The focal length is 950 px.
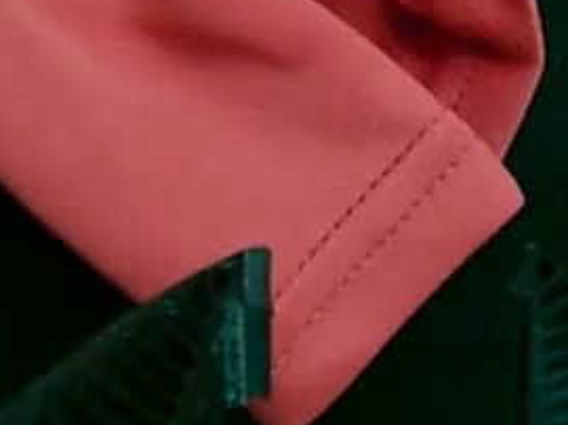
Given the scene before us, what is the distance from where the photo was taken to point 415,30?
16.4cm

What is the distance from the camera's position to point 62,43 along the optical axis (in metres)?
0.136

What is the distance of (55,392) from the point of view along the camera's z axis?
0.101 metres

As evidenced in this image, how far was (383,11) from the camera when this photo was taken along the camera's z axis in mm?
163

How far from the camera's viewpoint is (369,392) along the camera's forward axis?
0.645ft

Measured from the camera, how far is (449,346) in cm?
19.3

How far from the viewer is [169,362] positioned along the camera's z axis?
10.6 cm

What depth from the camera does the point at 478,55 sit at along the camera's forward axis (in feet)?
0.530
